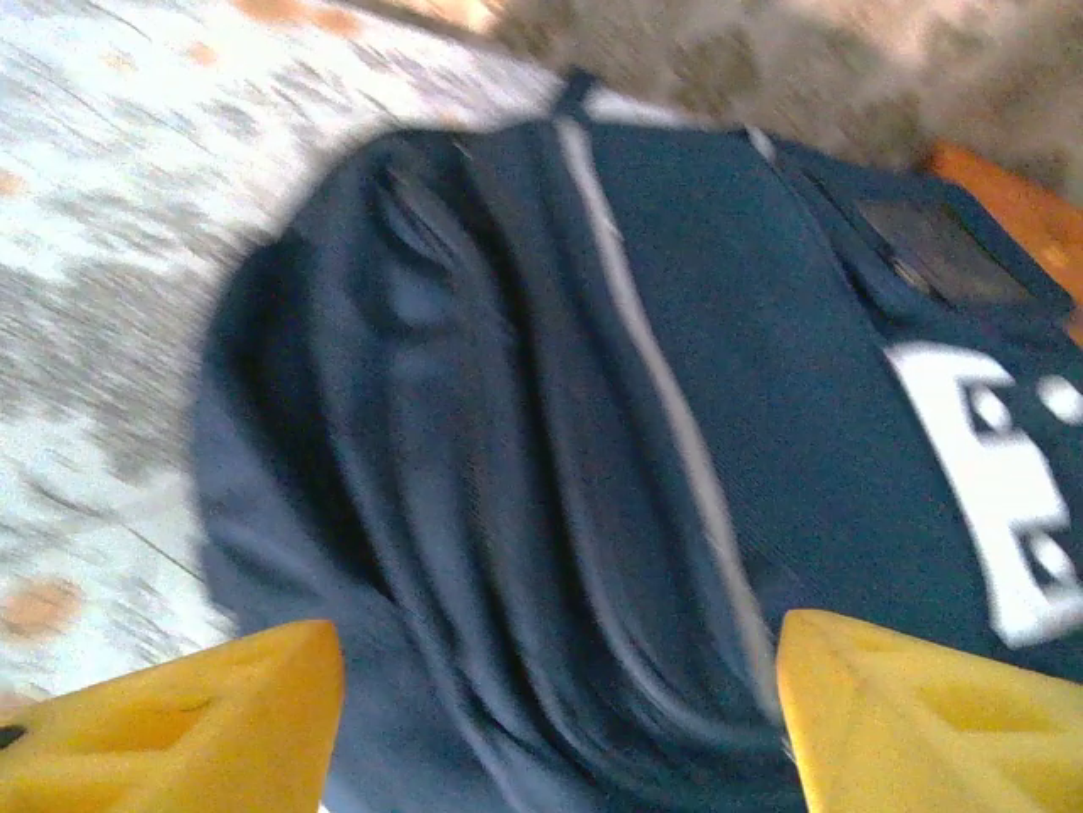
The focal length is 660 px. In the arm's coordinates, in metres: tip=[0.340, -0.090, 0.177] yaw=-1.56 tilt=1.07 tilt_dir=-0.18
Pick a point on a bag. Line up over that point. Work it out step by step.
Bag: at (559, 424)
Going straight down, the gripper lands at: (434, 740)
Error right in the picture ≈ 0.020 m
Error up in the picture ≈ 0.074 m
Picture right, in the arm's axes = (cos(yaw), sin(yaw)) = (cos(-1.56), sin(-1.56)) = (0.011, -1.000)
Picture up, in the arm's axes = (-sin(yaw), cos(yaw)) = (1.000, 0.011)
Move = error right × picture right + error up × picture up = 0.020 × (0.011, -1.000) + 0.074 × (1.000, 0.011) = (0.074, -0.019) m
Target = tip + move = (0.340, -0.090) + (0.074, -0.019) = (0.414, -0.109) m
Distance to move = √(0.074² + (-0.019)²) = 0.076 m
Lined up before the move (within 0.02 m)? 0.076 ≥ 0.02, so no
